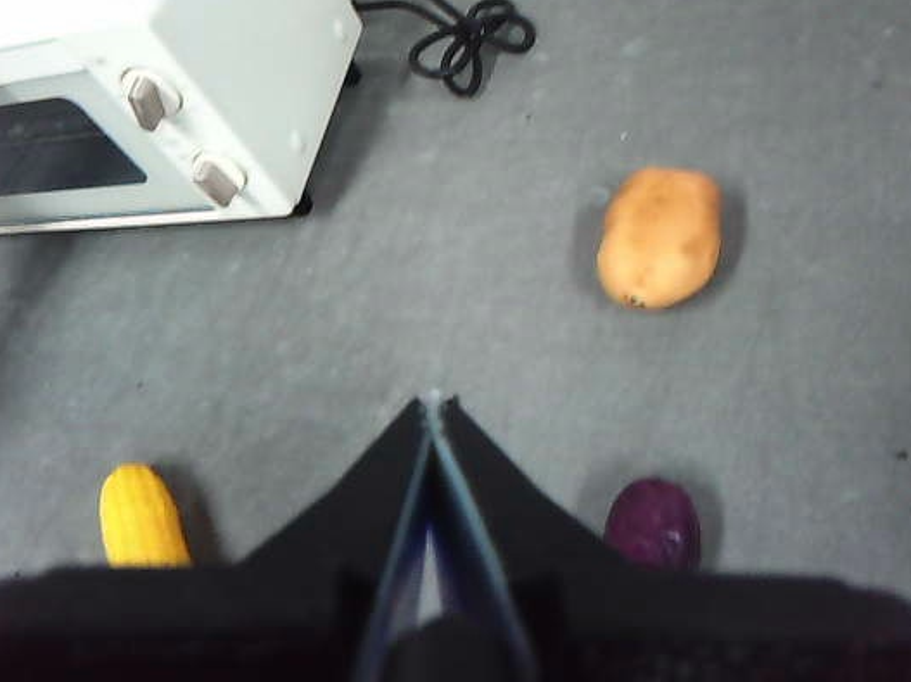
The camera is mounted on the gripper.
In the photo, the potato @ (661,240) is found to the right of the gripper.
